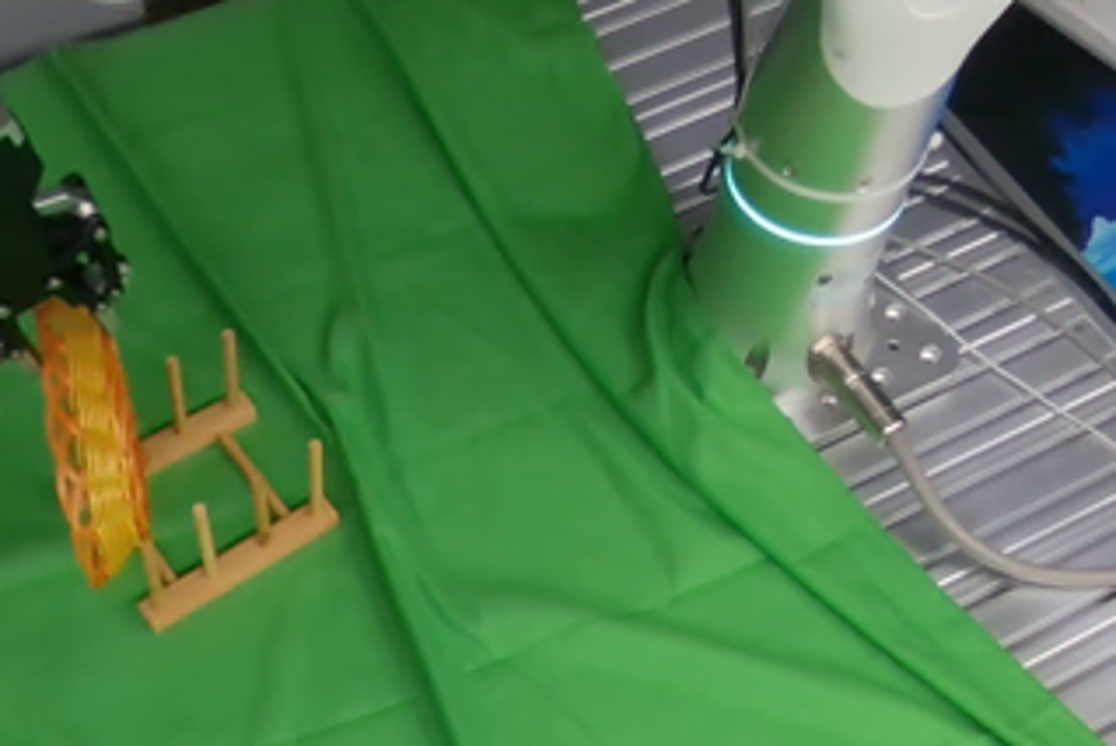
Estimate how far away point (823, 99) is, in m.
0.98
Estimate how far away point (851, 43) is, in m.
0.93
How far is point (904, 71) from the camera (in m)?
0.95
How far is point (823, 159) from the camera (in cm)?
101.7
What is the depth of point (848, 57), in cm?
94.0
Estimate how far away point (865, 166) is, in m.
1.02
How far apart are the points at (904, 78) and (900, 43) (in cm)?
3.3
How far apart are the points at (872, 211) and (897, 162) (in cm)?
4.5
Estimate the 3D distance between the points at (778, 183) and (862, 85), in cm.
10.2
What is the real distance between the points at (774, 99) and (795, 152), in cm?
3.6
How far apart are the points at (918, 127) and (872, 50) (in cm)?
9.2
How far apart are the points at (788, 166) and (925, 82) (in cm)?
10.1
